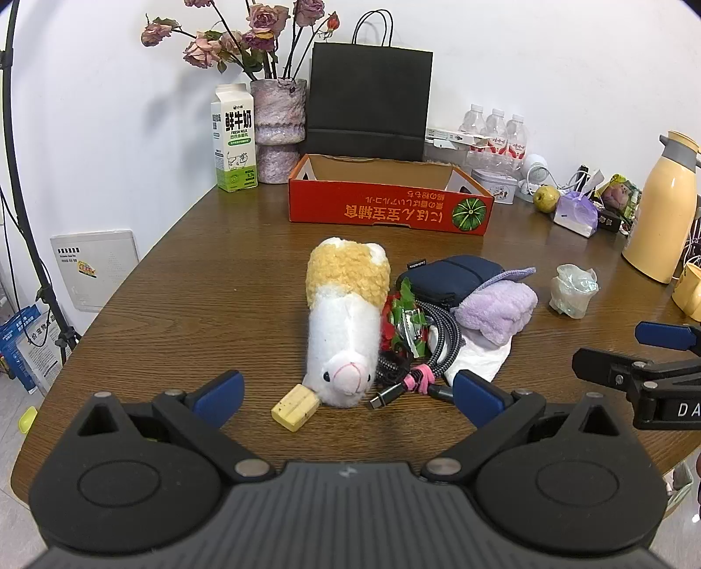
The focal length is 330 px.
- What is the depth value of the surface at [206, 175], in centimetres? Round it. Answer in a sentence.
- The range from the camera to the surface at [206, 175] is 78 centimeters.
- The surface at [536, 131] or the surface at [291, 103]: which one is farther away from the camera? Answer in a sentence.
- Between the surface at [536, 131] and the surface at [291, 103], the object deeper in the scene is the surface at [536, 131].
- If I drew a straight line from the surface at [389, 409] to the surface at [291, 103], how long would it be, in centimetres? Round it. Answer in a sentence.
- As the crow flies, the surface at [389, 409] to the surface at [291, 103] is 62 centimeters.
